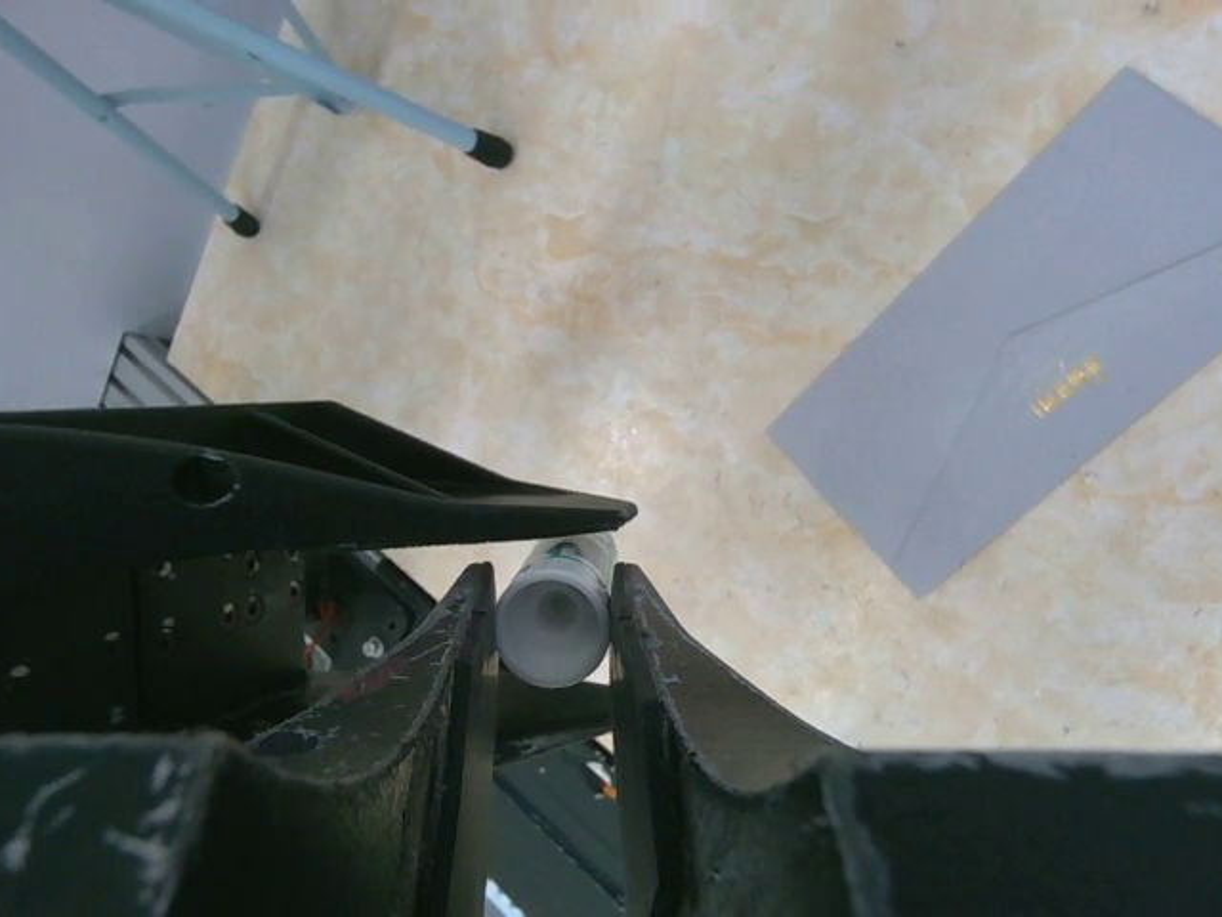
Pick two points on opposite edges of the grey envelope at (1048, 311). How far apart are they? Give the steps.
Real span ≈ 11.1 cm
Edge pixels: (968, 225), (1143, 412)
Span in the image = √((1143 - 968)² + (412 - 225)²) = 256 px
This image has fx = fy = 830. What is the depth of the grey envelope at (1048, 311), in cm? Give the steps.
Distance from the camera = focal length × real span / span in the image = 830 × 11.1 / 256 = 36.0 cm
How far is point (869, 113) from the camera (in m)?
0.403
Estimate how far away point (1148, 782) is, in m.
0.033
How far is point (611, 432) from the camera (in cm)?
47.7
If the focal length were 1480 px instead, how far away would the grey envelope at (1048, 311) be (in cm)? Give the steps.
Distance from the camera = focal length × real span / span in the image = 1480 × 11.1 / 256 = 64.2 cm
